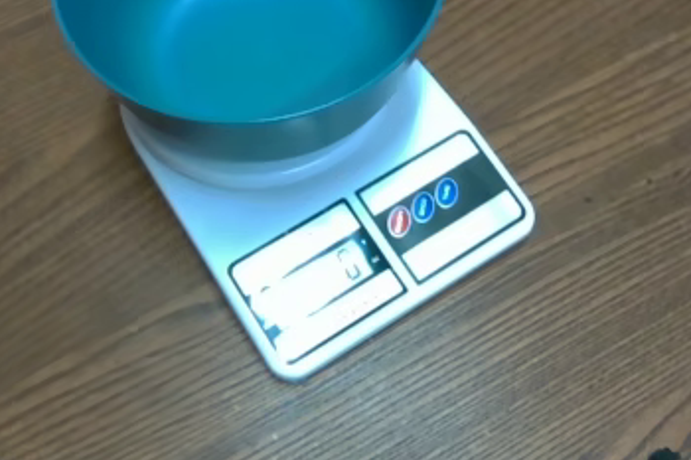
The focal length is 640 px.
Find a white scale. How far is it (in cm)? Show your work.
Position in the image: (338, 231)
Opposite edges: (200, 252), (451, 98)
Size in pixels = √((451 − 200)² + (252 − 98)²) = 294 px
Physical size ≈ 15.1 cm
Depth = focal length × physical size ÷ size in pixels = 640 × 15.1 ÷ 294 = 32.9 cm
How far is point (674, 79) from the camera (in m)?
0.364
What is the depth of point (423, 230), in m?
0.314
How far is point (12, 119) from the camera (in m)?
0.362
